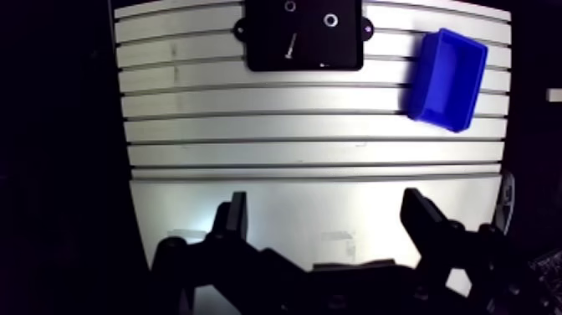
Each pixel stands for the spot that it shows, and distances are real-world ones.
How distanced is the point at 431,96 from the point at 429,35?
11.7 centimetres

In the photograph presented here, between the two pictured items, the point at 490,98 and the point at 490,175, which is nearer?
the point at 490,98

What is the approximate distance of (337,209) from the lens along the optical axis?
0.61 metres

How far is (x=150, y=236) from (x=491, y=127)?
763 millimetres

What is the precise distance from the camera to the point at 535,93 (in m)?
0.52

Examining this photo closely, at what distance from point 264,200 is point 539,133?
65.2 cm

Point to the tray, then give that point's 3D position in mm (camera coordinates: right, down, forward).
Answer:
(303, 38), at (60, -209, 522)

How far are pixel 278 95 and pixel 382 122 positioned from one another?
0.20 meters

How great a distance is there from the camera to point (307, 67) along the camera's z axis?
533 millimetres

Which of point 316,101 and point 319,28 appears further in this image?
point 316,101

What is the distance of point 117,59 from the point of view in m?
0.56

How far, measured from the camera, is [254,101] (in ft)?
1.86

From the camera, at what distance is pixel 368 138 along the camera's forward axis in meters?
0.58

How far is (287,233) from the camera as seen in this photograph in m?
0.64

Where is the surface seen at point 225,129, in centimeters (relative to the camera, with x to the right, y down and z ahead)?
(-8.0, -5.7, 58.6)

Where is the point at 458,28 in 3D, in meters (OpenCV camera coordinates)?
(0.360, -0.251, 0.494)

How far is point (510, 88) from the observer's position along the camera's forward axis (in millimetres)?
530

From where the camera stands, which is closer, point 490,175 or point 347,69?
point 347,69
